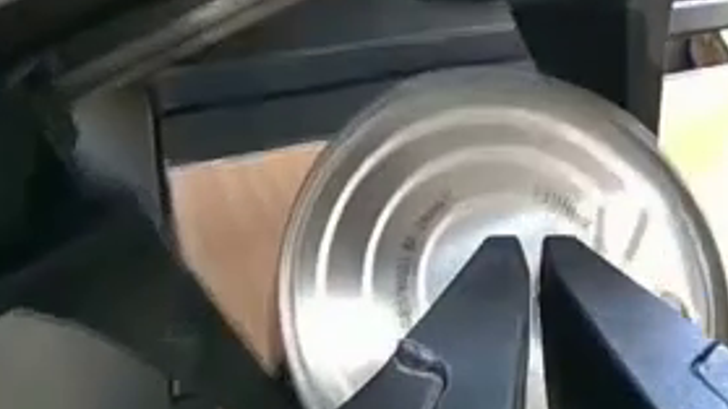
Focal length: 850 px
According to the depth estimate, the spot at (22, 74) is 11.1 cm from the camera.
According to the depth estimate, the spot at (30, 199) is 11.1 cm from the camera.
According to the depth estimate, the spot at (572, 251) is 9.6 cm from the camera.
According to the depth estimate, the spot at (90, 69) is 12.2 cm from the camera.
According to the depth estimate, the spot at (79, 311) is 12.0 cm from the camera.
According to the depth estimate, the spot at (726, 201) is 24.2 cm from the camera.
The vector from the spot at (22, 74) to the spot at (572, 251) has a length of 7.2 cm.
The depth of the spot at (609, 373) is 7.2 cm.
